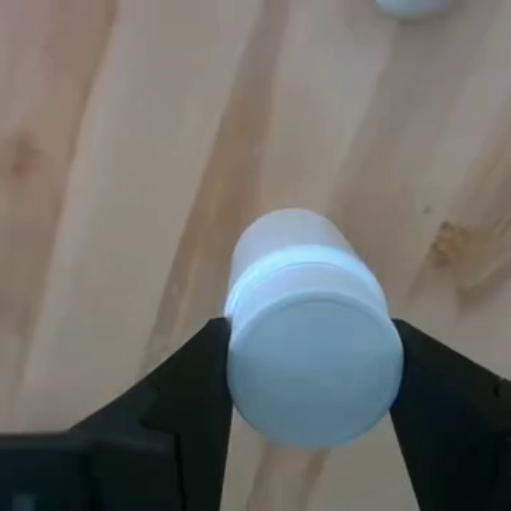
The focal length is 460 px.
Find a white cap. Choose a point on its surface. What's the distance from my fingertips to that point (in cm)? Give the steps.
Where the fingertips would meet: pixel (309, 340), depth ≈ 11.0 cm
White cap: pixel (308, 341), depth ≈ 9.9 cm
Forward = object depth - fingertip depth = 9.9 - 11.0 = -1.1 cm
Right of the fingertips ≈ -0.1 cm
Down from the fingertips ≈ -0.1 cm
Distance = √(forward² + right² + down²) = √((-1.1)² + (-0.1)² + (-0.1)²) = 1.1 cm
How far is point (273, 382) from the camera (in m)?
0.101
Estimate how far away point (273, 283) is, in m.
0.105
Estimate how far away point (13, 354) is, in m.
0.193
